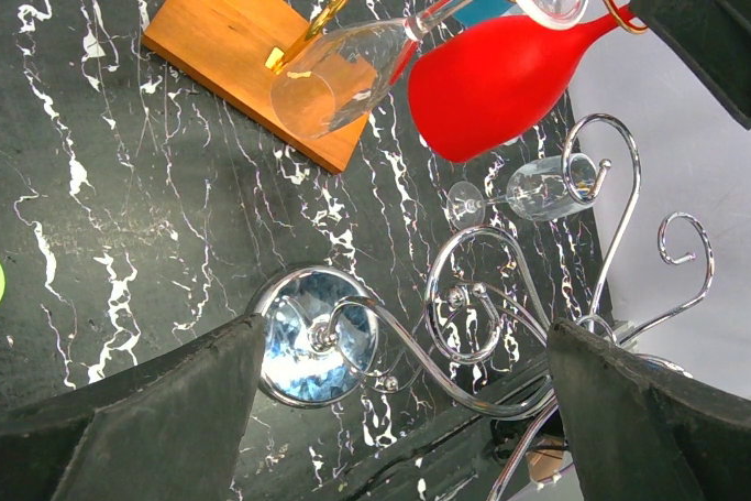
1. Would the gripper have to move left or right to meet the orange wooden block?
Left
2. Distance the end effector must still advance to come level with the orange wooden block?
35.5 cm
